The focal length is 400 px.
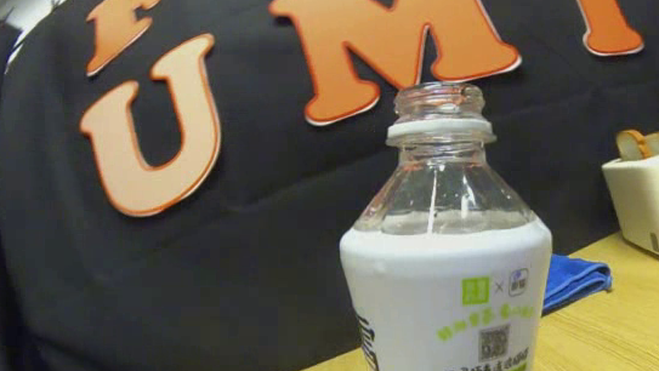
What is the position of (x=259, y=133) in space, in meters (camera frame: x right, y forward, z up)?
(-0.120, 0.643, 0.099)

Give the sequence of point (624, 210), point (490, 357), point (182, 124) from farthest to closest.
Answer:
point (182, 124) → point (624, 210) → point (490, 357)

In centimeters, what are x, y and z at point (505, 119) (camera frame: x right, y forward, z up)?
(27.6, 58.3, 13.3)

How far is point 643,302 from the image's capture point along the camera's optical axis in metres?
0.311

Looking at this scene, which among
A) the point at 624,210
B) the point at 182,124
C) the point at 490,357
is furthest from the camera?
the point at 182,124

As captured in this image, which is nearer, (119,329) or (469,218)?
(469,218)

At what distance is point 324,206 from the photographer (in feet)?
2.029

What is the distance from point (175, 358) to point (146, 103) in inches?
20.68

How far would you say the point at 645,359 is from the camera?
8.53 inches

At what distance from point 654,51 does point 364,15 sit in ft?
1.836

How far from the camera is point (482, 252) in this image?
8.2 centimetres

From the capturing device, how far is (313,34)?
64.9 cm

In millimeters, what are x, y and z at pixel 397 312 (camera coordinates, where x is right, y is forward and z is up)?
(16, 91, -36)

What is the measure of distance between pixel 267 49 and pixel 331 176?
296 millimetres

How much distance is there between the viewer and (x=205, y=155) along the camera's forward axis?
648 millimetres

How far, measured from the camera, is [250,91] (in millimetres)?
654

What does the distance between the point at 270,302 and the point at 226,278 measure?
0.088 meters

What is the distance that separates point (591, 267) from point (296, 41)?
63.0cm

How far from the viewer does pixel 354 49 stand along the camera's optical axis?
0.634 m

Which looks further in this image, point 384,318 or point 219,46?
point 219,46

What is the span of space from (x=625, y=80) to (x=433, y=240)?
0.726 meters

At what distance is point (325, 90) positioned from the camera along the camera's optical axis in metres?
0.636

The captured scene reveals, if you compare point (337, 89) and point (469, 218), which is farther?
point (337, 89)
